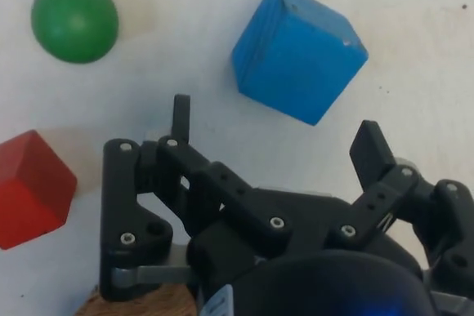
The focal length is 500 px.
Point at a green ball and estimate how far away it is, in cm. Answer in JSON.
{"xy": [73, 15], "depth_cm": 24.2}
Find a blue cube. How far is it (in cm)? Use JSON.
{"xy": [298, 52], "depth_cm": 24.6}
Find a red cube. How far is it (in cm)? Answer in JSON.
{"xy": [15, 194], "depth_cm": 30.1}
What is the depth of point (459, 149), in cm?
35.9
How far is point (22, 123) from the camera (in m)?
0.328
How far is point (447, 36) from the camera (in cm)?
30.2
